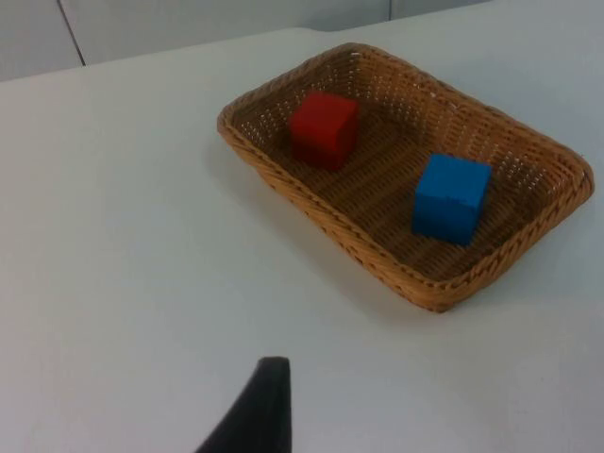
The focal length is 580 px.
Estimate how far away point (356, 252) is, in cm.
46.1
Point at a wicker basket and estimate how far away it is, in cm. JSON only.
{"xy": [413, 117], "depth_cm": 57.4}
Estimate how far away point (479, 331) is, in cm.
44.9
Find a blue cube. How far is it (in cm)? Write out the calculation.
Pixel: (451, 188)
Endpoints: (439, 238), (459, 158)
Apparent size = √((459 − 439)² + (238 − 158)²) = 82 px
Actual size ≈ 6.8 cm
Depth = focal length × actual size ÷ apparent size = 580 × 6.8 ÷ 82 = 48.1 cm
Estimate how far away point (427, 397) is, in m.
0.417
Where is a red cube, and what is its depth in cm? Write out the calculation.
Pixel: (324, 125)
Endpoints: (313, 165), (332, 94)
Apparent size = √((332 − 313)² + (165 − 94)²) = 73 px
Actual size ≈ 6.9 cm
Depth = focal length × actual size ÷ apparent size = 580 × 6.9 ÷ 73 = 54.8 cm
